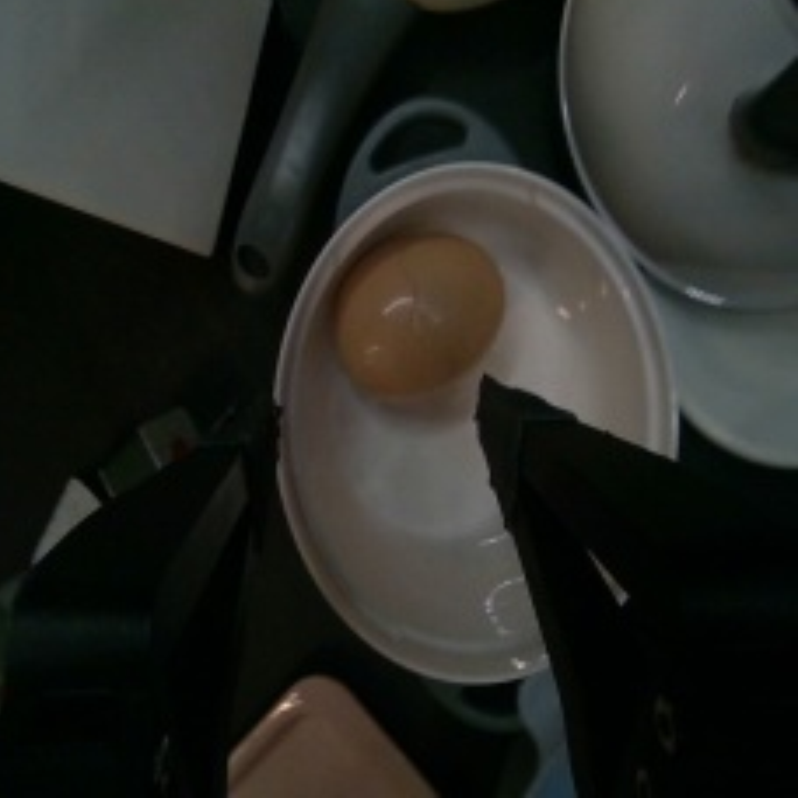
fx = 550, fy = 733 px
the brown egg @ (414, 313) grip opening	5.5 centimetres.
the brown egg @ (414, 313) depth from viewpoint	18.0 centimetres.
